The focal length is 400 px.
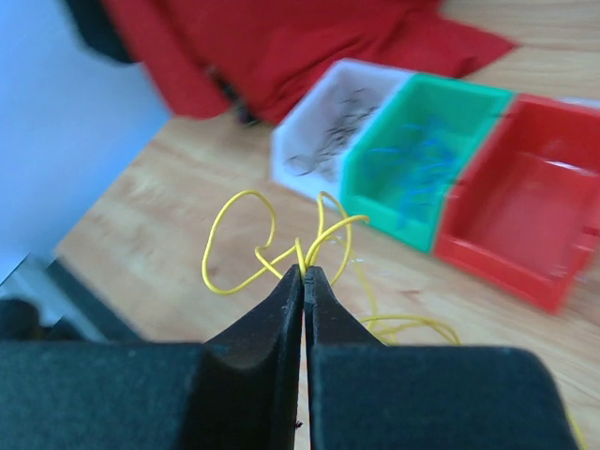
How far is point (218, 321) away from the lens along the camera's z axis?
489mm

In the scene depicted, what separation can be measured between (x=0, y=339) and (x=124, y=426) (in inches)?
19.56

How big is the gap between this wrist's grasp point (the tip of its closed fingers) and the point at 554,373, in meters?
0.29

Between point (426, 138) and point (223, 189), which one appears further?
point (223, 189)

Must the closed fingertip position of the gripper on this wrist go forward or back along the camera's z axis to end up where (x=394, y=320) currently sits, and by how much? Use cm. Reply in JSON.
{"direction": "forward", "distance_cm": 25.1}

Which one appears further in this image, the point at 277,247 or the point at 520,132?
the point at 277,247

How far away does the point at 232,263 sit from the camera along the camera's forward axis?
0.53m

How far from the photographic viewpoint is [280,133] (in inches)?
20.07

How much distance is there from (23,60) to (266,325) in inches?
29.27

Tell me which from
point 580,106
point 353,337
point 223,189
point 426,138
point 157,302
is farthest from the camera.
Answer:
point 223,189

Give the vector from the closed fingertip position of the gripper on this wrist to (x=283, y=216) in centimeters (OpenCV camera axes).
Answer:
(-2.3, -3.0, 38.5)

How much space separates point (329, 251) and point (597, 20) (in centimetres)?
45.1

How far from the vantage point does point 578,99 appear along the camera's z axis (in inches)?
17.30

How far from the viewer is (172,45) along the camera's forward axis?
45.4 cm

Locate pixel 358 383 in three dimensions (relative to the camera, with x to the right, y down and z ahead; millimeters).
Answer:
(5, 13, 32)

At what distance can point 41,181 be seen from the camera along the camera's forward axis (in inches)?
28.20

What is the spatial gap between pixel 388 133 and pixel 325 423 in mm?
449

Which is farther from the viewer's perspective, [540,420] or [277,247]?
[277,247]

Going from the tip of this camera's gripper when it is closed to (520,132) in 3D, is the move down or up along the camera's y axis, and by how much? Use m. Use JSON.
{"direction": "up", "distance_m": 0.115}

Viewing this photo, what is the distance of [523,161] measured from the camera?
0.42m

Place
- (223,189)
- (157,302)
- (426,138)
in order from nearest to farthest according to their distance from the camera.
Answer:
(426,138) → (157,302) → (223,189)

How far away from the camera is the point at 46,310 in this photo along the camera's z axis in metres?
0.64

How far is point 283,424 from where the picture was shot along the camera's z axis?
0.07 m

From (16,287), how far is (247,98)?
0.50m

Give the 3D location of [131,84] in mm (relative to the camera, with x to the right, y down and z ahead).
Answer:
(-311, -260, 763)

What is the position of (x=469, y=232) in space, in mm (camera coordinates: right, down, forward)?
(176, 8, 408)

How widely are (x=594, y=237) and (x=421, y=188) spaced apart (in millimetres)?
199
